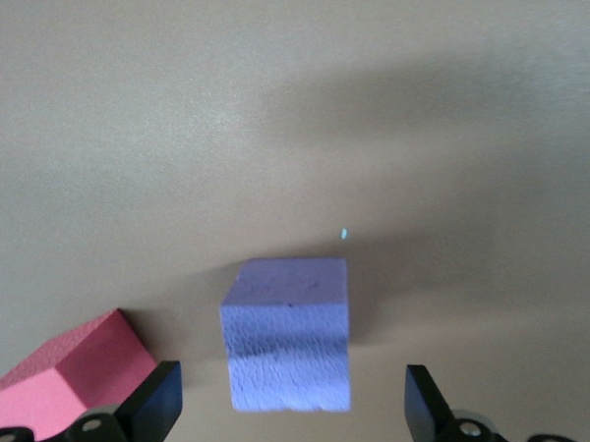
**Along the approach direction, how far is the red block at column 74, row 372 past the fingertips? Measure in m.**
Around 0.026 m forward.

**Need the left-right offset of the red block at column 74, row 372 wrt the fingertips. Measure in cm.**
About 11.3 cm to the left, I think.

